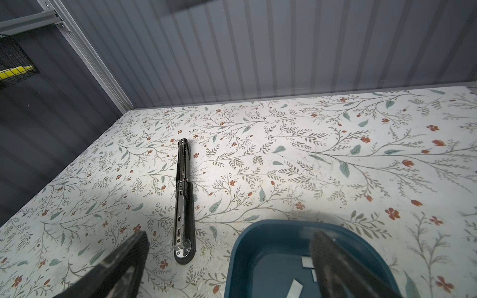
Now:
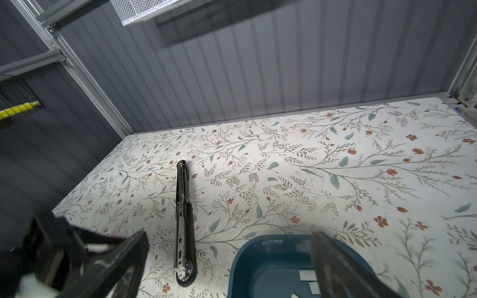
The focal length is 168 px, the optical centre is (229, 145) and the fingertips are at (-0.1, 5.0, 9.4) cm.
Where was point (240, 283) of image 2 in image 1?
[239, 266]
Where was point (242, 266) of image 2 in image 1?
[243, 250]
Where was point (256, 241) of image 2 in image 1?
[258, 225]
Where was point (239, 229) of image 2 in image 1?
[240, 212]
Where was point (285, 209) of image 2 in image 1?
[290, 195]
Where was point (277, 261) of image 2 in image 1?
[279, 246]
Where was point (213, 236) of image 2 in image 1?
[213, 217]
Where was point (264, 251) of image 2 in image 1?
[266, 236]
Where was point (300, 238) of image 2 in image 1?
[304, 224]
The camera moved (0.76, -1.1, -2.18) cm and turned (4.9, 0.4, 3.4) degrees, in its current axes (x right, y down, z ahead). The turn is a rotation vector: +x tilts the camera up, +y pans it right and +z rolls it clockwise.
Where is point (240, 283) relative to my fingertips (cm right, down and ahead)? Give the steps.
Same point in image 1: (239, 266)
Lens distortion: small
Corrected for the turn = (239, 266) rotated by (-4.9, -0.4, -3.4) degrees = (247, 288)
Disparity in x = 247 - 240 = 7 px, too small to triangulate
Estimated depth: about 22.6 cm
Right of the camera: about 1.4 cm
Down from the camera: about 17.6 cm
Offset = (right, down, depth) - fingertips = (1.4, 17.6, 22.6) - (-0.1, 5.0, 9.4) = (1.5, 12.6, 13.2) cm
Would the fingertips close on that exact spot? no
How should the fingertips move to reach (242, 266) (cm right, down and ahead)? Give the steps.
Same point in image 1: (243, 250)
Lens distortion: small
Corrected for the turn = (243, 250) rotated by (-4.9, -0.4, -3.4) degrees = (250, 270)
Disparity in x = 250 - 242 = 8 px, too small to triangulate
Estimated depth: about 23.6 cm
Right of the camera: about 1.8 cm
Down from the camera: about 16.1 cm
Offset = (right, down, depth) - fingertips = (1.8, 16.1, 23.6) - (-0.1, 5.0, 9.4) = (1.9, 11.1, 14.2) cm
Would the fingertips close on that exact spot? no
